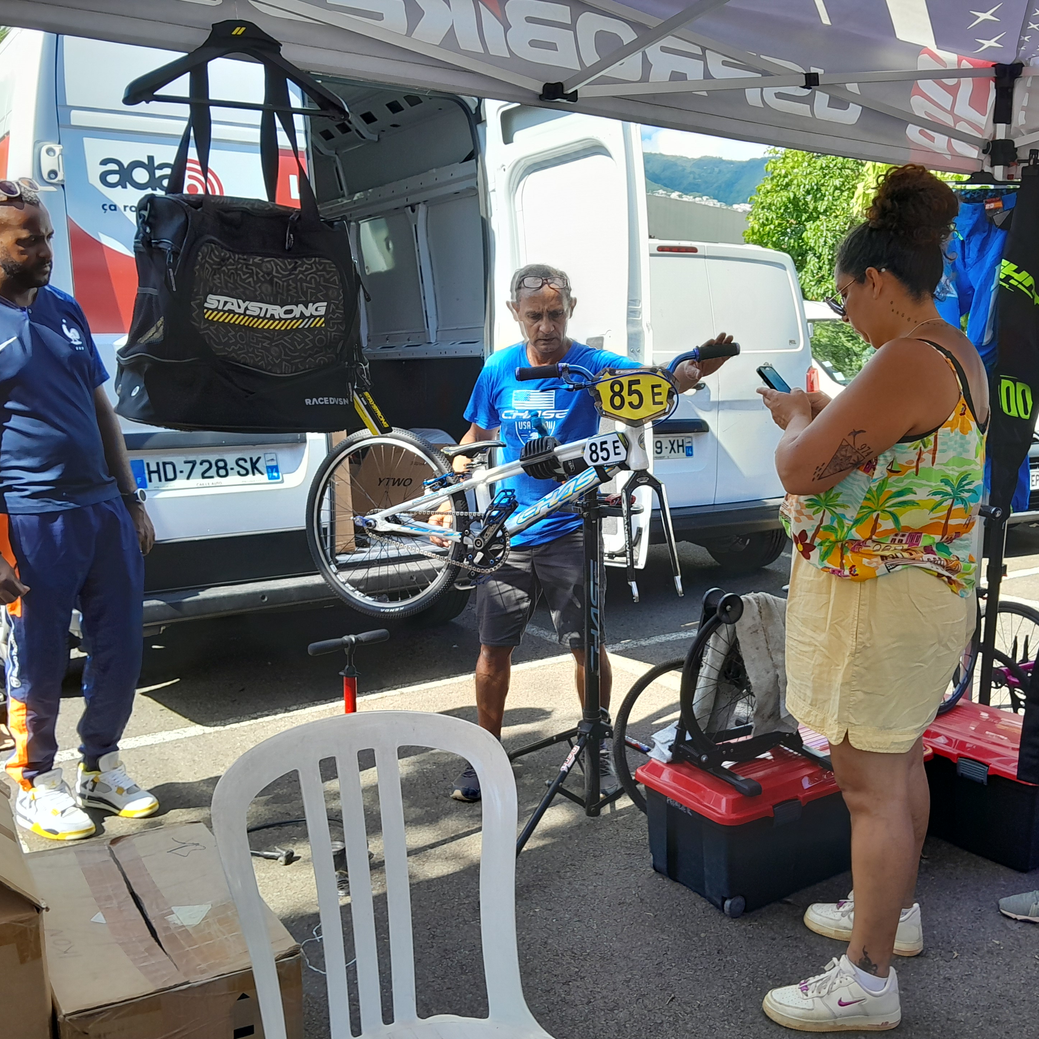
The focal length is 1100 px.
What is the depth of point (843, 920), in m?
2.62
